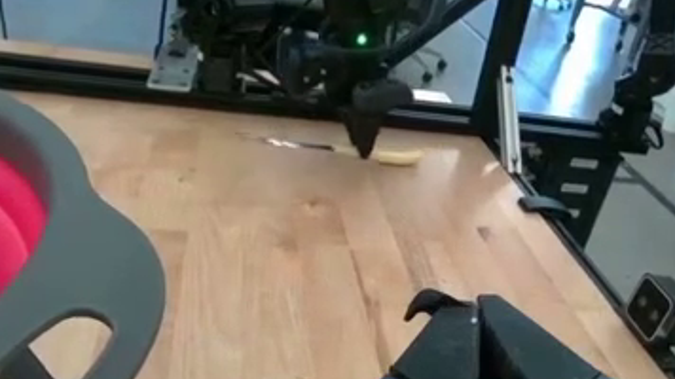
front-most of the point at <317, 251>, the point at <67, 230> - The point at <67, 230>.
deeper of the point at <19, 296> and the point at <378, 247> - The point at <378, 247>.
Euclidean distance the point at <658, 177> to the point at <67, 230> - 3.534m.
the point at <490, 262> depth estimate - 0.575m.
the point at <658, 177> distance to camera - 3.178m.
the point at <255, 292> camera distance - 0.493m.
